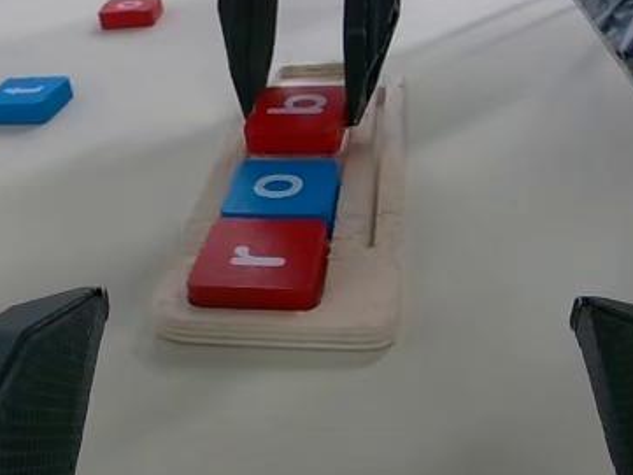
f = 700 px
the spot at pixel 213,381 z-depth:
15.2 cm
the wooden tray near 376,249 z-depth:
17.7 cm
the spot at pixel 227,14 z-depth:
23.4 cm
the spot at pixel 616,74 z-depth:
27.8 cm
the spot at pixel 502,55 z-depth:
29.9 cm
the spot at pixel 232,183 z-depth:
20.0 cm
